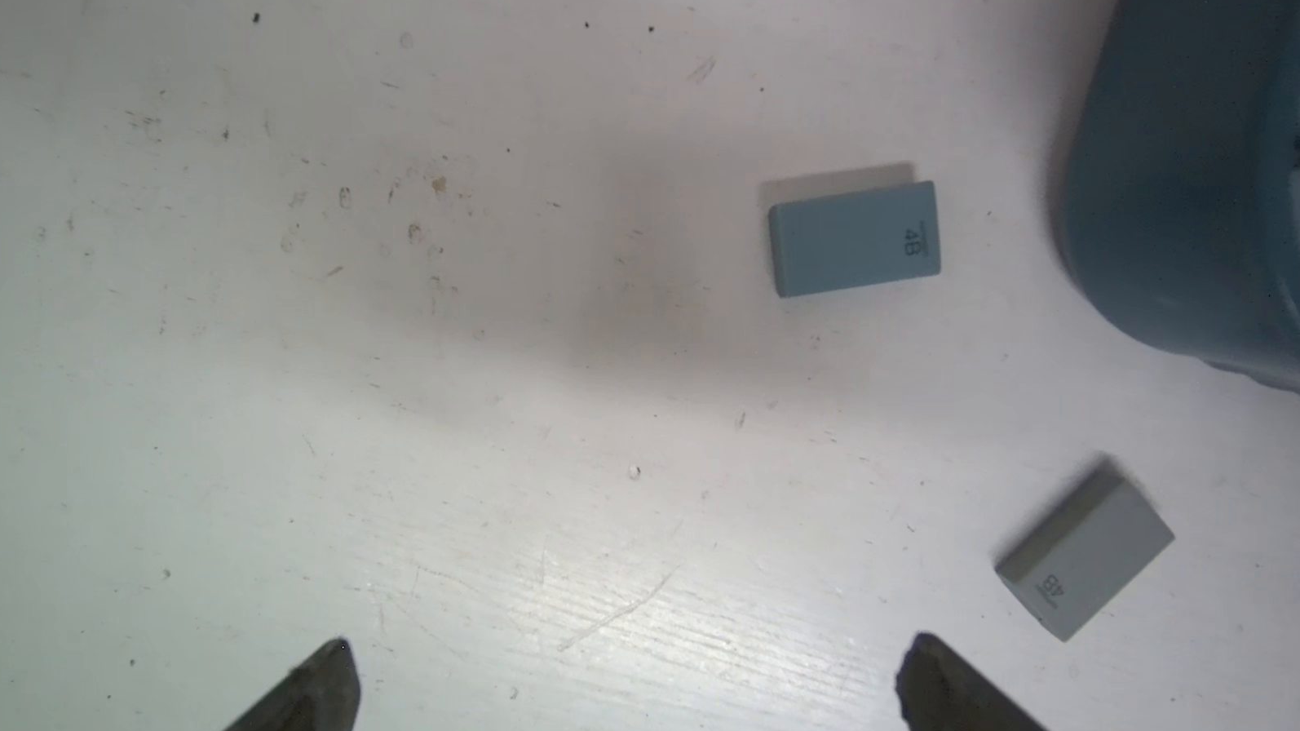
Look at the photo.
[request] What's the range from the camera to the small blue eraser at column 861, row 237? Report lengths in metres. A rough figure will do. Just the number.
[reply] 0.15
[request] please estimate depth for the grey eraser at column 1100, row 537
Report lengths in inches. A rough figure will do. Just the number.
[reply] 6
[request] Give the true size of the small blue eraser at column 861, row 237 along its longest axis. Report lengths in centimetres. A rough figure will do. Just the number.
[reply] 5
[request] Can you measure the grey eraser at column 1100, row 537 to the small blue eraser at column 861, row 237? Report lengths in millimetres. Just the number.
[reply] 110
